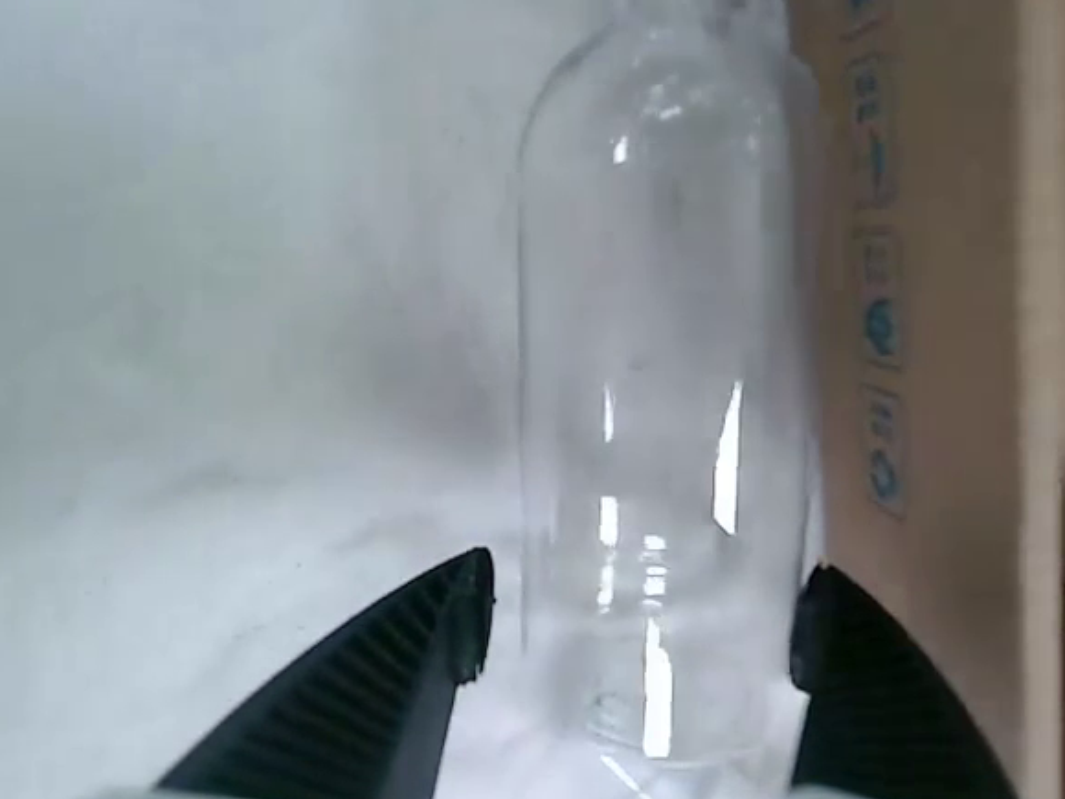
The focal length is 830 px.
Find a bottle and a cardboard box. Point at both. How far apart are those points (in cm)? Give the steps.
Bottle: pixel (665, 399), depth ≈ 15.6 cm
Cardboard box: pixel (968, 307), depth ≈ 11.2 cm
Offset in the image plane ≈ 3.5 cm
Depth offset = 15.6 - 11.2 = 4.4 cm
Total distance = √(offset in the image plane² + depth offset²) = √(3.5² + 4.4²) = 5.6 cm
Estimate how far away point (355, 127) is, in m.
0.14
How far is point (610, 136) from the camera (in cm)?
14.1
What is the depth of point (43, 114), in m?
0.12
